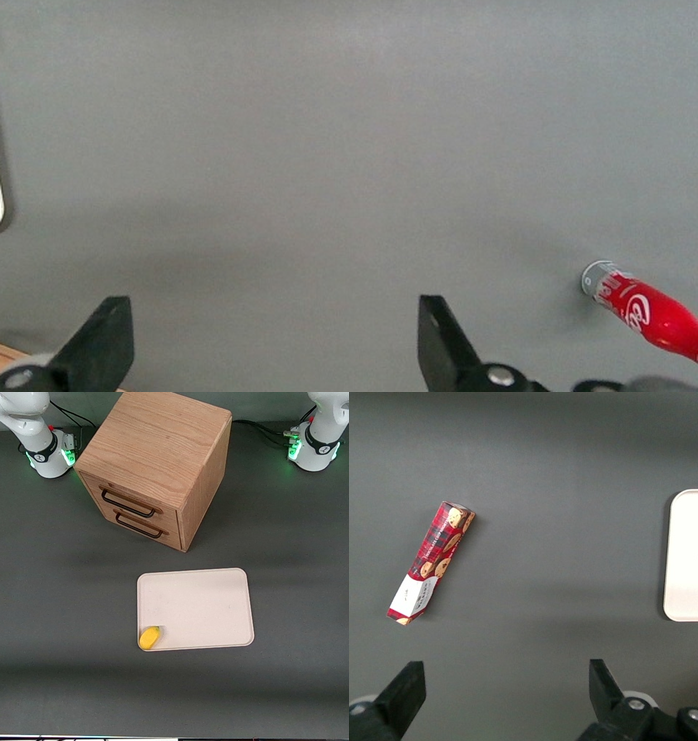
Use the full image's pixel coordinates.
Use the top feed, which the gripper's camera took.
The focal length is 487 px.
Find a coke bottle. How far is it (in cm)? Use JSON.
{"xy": [646, 311], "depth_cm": 50.4}
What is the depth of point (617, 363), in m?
0.62
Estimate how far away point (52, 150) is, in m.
0.56
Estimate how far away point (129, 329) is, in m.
0.14
